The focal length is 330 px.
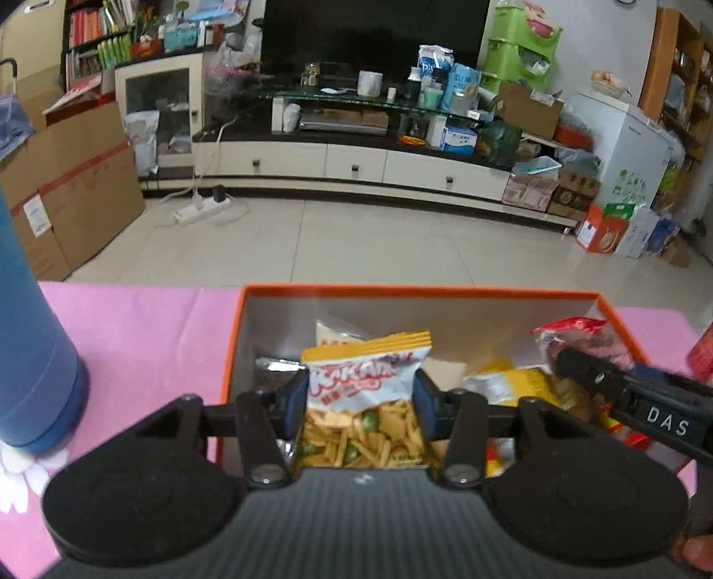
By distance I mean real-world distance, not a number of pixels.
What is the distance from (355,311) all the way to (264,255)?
35.88 inches

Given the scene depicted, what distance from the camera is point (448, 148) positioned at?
4.170ft

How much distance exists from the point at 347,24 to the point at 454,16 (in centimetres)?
49.0

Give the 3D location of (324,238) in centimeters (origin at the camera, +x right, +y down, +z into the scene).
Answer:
(-15.1, -20.2, 116.2)

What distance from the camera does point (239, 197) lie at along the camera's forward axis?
1.330 meters

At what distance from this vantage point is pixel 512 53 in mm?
1200

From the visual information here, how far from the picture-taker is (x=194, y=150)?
45.13 inches

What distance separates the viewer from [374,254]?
1127mm

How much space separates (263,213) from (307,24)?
2.971 feet

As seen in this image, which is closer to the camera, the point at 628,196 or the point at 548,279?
the point at 548,279

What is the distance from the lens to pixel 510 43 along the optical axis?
1.166 meters

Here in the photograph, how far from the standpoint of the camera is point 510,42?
45.74 inches

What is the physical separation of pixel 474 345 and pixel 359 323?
0.313 feet

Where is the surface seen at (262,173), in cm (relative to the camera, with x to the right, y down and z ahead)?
(-42.8, -50.1, 125.0)

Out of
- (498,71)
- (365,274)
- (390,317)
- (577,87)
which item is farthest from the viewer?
(577,87)

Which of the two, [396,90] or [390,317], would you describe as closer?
[390,317]

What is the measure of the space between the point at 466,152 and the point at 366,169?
0.439 meters

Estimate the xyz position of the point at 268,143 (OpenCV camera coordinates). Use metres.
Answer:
(-0.386, -0.601, 1.170)

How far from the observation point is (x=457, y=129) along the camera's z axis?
4.026ft

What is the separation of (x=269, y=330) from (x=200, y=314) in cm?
13.0

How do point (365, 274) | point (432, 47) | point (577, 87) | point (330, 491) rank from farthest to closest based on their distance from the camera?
point (577, 87), point (432, 47), point (365, 274), point (330, 491)

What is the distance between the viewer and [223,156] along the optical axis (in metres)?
1.181

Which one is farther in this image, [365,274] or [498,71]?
[498,71]
